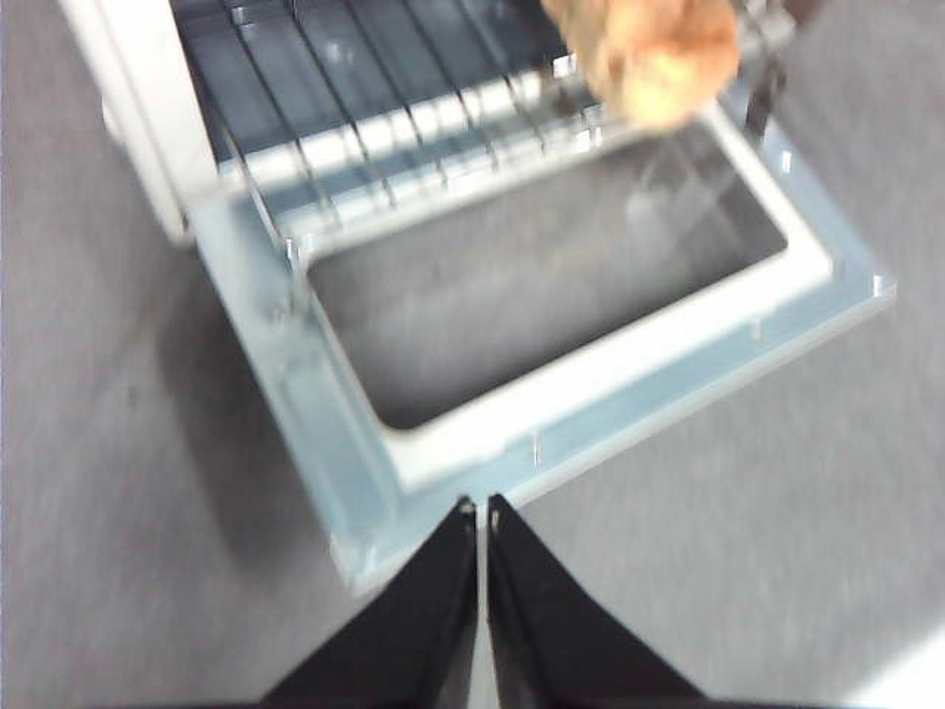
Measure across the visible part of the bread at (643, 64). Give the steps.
Real size ≈ 6.3 cm
Opposite edges: (579, 64), (737, 64)
Size in the image = 737 − 579 = 158 px
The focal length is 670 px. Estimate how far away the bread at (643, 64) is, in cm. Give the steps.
Distance from the camera = focal length × real size / size in the image = 670 × 6.3 / 158 = 26.7 cm
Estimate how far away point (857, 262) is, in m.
0.339
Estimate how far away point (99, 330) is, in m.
0.297
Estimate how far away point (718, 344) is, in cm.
30.5
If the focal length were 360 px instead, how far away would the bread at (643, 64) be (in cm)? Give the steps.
Distance from the camera = focal length × real size / size in the image = 360 × 6.3 / 158 = 14.4 cm
